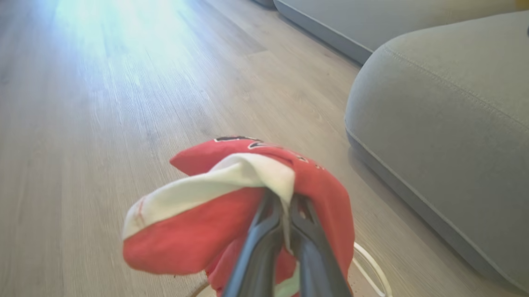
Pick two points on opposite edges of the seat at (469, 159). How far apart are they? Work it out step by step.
Actual size ≈ 53.2 cm
Edges: (469, 20), (469, 264)
Apparent size = 264 − 20 = 244 px
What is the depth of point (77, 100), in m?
0.862
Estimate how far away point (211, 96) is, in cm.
90.5
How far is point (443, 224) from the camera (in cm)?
47.9
